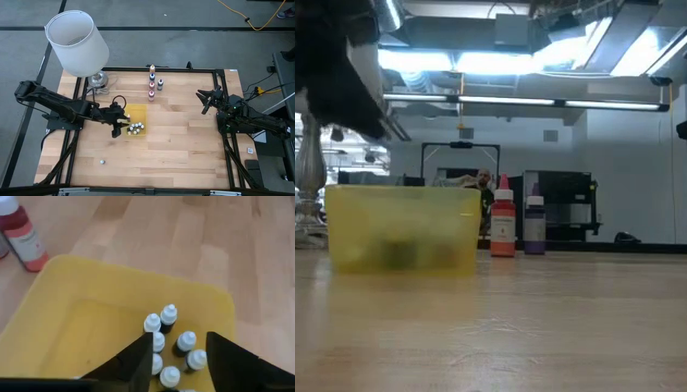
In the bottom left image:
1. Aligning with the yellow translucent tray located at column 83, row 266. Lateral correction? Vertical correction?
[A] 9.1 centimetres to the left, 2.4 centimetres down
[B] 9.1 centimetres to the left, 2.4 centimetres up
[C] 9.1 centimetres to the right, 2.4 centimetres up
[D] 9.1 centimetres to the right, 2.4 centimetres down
B
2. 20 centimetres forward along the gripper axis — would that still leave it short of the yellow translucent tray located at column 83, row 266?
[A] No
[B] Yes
A
